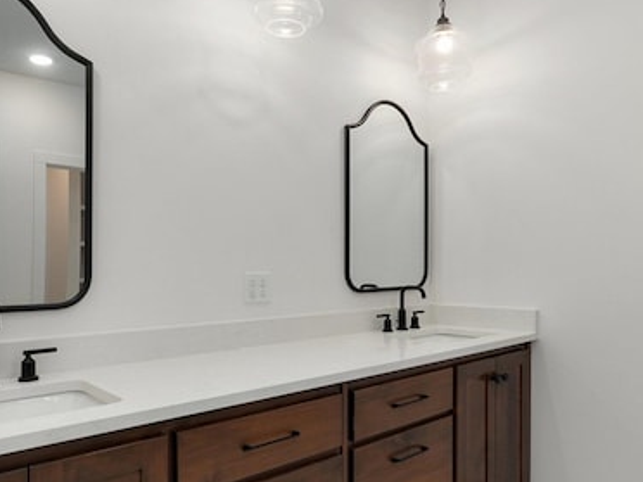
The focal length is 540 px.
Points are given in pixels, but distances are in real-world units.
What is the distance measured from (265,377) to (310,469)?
287 mm

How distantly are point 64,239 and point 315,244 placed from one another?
1.05m

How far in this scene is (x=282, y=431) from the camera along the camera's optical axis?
1.41 metres

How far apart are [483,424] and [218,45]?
1.78 m

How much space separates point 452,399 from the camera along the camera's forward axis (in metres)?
1.96

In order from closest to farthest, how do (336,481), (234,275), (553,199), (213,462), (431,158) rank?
(213,462) < (336,481) < (234,275) < (553,199) < (431,158)

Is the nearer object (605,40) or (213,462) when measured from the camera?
(213,462)

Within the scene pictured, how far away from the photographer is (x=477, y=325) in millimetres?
2628

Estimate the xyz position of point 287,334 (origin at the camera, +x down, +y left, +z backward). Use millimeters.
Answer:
(386, 141, -2170)

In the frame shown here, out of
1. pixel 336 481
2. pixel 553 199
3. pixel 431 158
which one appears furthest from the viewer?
pixel 431 158

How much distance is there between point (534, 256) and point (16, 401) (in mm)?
2118

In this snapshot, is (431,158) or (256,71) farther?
(431,158)

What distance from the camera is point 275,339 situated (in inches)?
83.6

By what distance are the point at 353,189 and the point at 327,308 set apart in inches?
22.5

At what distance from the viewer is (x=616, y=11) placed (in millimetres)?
2296

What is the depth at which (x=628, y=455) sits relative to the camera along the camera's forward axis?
7.06ft

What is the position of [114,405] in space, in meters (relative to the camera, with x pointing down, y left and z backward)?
(0.37, 0.47, -1.17)

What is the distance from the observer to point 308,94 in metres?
2.35

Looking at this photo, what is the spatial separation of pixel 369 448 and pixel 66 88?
1.44 m

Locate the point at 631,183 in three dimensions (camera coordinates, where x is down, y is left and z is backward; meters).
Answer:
(-0.22, -1.24, -2.21)

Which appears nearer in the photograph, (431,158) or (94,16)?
(94,16)

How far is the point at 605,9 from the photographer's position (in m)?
2.33

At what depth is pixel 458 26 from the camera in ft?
9.26
